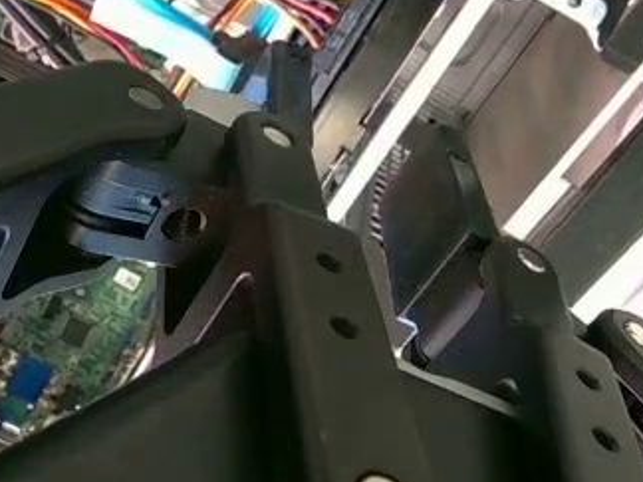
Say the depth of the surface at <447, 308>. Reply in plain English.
The distance from the camera to the surface at <447, 308> is 12.7 centimeters.

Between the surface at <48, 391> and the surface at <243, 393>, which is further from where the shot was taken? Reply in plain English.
Given the surface at <243, 393> and the surface at <48, 391>, the farther one from the lens is the surface at <48, 391>.

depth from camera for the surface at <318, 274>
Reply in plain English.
Looking through the camera, the surface at <318, 274> is about 8.9 centimeters away.

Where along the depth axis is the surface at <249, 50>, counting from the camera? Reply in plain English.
Along the camera's viewing axis, the surface at <249, 50> is 17.5 centimeters out.

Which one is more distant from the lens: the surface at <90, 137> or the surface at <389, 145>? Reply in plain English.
Between the surface at <90, 137> and the surface at <389, 145>, the more distant from the lens is the surface at <389, 145>.

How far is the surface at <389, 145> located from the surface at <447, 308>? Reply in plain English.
distance from the surface at <389, 145> to the surface at <447, 308> is roughly 9.4 centimeters

